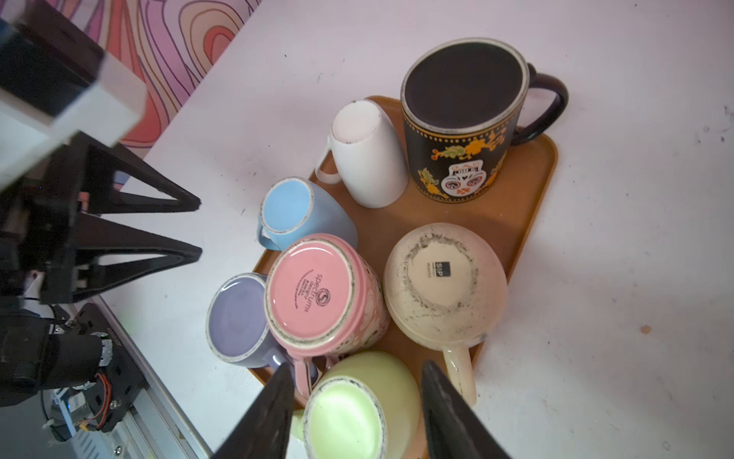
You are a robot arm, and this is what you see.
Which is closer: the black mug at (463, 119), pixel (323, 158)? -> The black mug at (463, 119)
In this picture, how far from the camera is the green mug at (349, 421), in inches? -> 6.5 in
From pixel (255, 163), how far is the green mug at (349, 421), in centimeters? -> 38.2 cm
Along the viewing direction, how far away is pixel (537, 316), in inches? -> 9.4 in
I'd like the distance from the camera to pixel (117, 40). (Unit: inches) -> 19.4 in
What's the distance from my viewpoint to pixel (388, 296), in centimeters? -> 21.6 cm
